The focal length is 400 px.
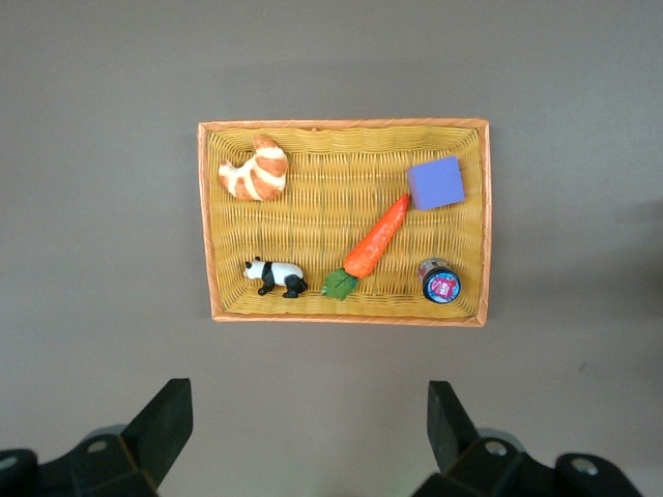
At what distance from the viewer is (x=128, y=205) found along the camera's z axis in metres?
0.642

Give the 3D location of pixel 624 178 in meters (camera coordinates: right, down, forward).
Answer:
(0.425, -0.109, 0.584)

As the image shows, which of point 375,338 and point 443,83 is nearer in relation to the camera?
point 443,83

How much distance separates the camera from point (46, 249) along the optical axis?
0.662m

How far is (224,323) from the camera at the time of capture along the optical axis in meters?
0.659

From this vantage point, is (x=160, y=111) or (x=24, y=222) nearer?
(x=160, y=111)

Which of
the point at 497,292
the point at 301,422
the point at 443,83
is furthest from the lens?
the point at 301,422

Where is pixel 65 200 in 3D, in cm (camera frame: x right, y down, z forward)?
(-43.8, -8.6, 64.8)

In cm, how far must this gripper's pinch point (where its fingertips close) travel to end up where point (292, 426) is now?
56.6

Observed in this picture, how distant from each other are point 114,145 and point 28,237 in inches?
8.60

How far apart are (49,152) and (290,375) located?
53.0 cm

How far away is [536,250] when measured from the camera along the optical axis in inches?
23.95

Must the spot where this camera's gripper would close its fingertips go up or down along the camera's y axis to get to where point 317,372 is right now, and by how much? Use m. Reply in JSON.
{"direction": "down", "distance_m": 0.134}

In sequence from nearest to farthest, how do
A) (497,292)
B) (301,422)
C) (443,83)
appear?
(443,83), (497,292), (301,422)

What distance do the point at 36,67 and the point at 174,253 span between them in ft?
1.165

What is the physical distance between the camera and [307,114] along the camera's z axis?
0.603m

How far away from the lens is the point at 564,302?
24.28 inches

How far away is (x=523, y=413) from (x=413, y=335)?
222 millimetres

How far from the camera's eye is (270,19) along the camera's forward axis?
58.8 cm

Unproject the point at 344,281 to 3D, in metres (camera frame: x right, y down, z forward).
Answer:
(0.014, 0.042, 0.596)

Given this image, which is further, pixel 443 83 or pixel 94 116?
pixel 94 116

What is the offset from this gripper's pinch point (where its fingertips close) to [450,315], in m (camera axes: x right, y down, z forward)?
(0.175, 0.027, 0.409)

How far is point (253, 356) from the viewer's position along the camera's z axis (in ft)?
2.179

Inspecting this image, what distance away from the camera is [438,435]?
0.134 m

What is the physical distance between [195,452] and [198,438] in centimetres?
2.9

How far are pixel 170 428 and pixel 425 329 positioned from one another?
54.8 centimetres

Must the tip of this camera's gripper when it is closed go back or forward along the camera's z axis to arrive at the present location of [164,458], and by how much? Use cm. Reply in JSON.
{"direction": "back", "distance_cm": 3.8}
